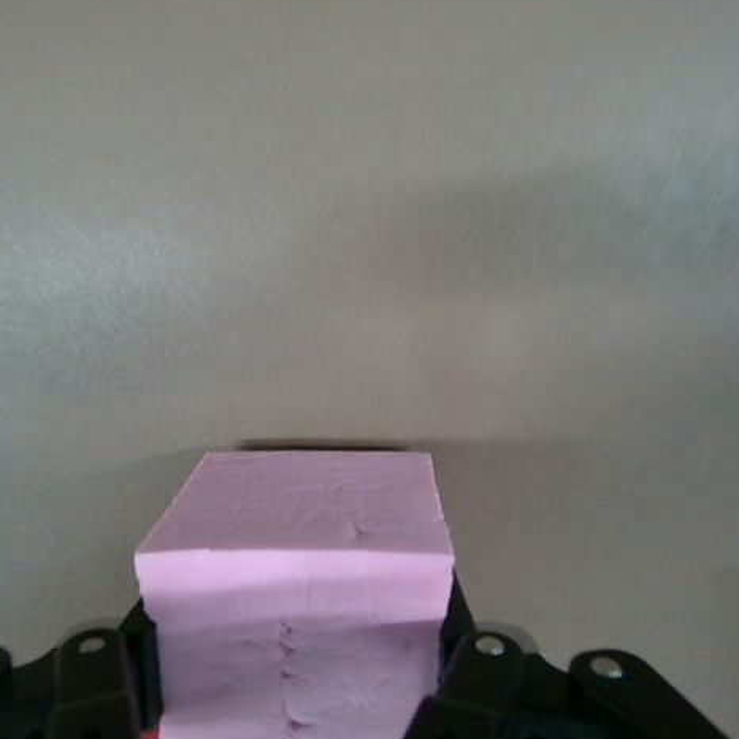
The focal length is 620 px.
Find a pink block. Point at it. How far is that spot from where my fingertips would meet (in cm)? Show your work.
Where the fingertips would meet: pixel (309, 608), depth ≈ 16.4 cm
Pink block: pixel (295, 568), depth ≈ 12.0 cm
Forward = object depth - fingertip depth = 12.0 - 16.4 = -4.4 cm
Right of the fingertips ≈ 0.0 cm
Down from the fingertips ≈ -2.5 cm
Straight-line distance = √(forward² + right² + down²) = √((-4.4)² + 0.0² + (-2.5)²) = 5.1 cm
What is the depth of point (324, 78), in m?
0.166
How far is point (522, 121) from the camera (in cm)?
16.5
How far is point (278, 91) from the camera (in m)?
0.167
